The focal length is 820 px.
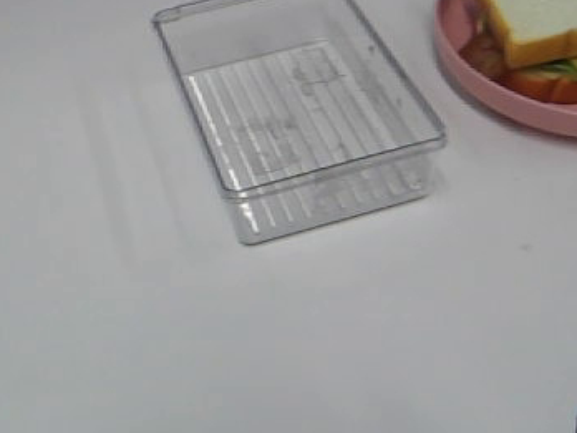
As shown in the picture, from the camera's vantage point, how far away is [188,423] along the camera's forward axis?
397 millimetres

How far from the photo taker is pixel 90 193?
1.678 feet

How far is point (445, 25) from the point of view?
59.2cm

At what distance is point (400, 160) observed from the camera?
0.467 meters

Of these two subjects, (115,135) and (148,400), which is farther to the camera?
(115,135)

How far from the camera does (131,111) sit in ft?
1.851

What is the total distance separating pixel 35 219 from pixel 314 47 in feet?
0.786

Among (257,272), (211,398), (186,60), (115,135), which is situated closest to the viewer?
(211,398)

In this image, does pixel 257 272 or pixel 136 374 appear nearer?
pixel 136 374

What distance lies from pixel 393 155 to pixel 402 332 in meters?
0.100

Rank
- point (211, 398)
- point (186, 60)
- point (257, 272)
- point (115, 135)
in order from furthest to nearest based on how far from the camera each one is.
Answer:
point (186, 60) > point (115, 135) > point (257, 272) > point (211, 398)

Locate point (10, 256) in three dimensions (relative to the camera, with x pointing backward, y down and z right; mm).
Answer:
(-477, 23, -163)

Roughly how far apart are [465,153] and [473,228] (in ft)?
0.211

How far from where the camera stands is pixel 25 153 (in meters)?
0.539

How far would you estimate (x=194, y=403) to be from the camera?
1.327 feet

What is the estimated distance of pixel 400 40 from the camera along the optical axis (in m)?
0.608

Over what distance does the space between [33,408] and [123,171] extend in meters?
0.173

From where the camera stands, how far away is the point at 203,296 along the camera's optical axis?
0.452 m

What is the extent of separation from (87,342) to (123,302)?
0.101 feet

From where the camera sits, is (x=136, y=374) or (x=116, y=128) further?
(x=116, y=128)

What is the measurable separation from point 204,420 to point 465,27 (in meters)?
0.353

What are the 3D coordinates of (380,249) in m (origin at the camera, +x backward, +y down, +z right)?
(-0.471, 0.019, 0.053)

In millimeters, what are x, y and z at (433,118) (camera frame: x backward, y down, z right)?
(-473, -56, 83)
